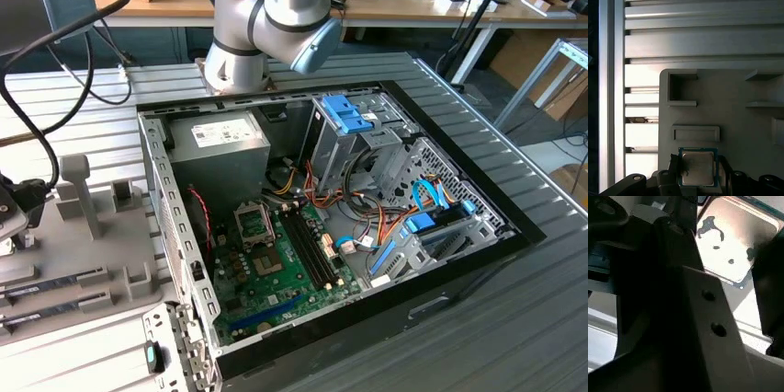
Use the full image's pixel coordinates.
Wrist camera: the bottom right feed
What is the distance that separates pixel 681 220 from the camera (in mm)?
122

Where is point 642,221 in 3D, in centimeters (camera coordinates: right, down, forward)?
(-1.3, -2.2, 12.2)

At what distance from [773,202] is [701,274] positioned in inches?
4.20

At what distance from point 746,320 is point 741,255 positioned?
0.340 ft

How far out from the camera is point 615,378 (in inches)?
2.81

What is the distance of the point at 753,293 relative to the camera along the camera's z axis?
0.24m

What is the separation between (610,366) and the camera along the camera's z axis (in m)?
0.07

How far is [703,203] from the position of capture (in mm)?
139

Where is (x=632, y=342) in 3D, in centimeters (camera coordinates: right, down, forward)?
(-1.3, 1.2, 10.0)

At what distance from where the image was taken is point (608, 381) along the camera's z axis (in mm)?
71

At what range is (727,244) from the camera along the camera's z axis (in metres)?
0.15

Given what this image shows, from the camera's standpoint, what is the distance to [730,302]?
0.764 ft

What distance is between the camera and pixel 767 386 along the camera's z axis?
8.2 centimetres

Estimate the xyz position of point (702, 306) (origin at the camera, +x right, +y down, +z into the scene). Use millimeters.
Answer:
(4, 3, 85)
